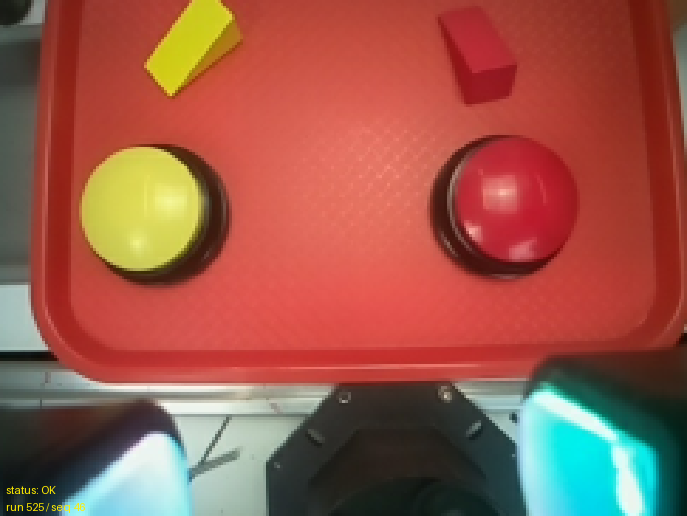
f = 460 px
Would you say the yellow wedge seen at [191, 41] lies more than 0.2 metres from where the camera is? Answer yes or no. yes
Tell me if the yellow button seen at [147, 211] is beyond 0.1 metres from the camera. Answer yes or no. yes
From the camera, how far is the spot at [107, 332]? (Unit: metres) 0.292 metres
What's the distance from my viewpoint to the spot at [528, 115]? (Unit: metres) 0.297 metres
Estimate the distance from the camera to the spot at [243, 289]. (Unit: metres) 0.292 metres
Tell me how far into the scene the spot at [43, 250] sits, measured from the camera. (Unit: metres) 0.286 metres
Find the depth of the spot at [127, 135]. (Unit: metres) 0.303 metres
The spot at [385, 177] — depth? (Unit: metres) 0.296 metres
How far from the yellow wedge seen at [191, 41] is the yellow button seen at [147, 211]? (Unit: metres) 0.114 metres
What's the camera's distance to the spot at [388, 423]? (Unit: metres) 0.265 metres
